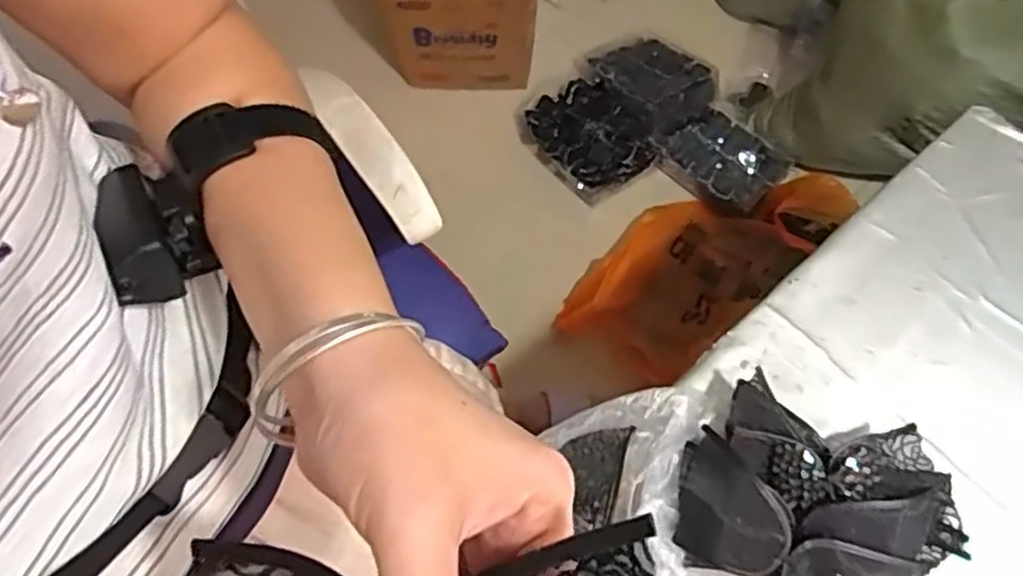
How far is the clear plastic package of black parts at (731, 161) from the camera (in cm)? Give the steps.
Opposite edges: (674, 131), (762, 199)
Physical size ≈ 24.3 cm
Size in pixels = √((762 − 674)² + (199 − 131)²) = 111 px
Focal length ≈ 710 px
Depth = focal length × physical size / size in pixels = 710 × 24.3 / 111 = 155.4 cm
